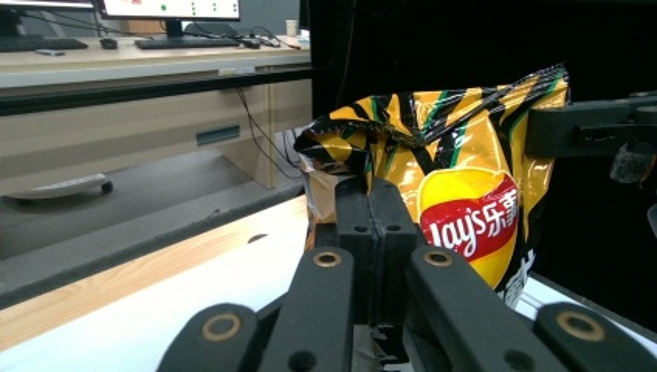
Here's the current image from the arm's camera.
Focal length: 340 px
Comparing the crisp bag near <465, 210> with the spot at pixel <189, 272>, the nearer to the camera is the crisp bag near <465, 210>.
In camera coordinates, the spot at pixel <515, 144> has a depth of 170 millimetres.
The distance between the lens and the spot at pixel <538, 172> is 174 millimetres.
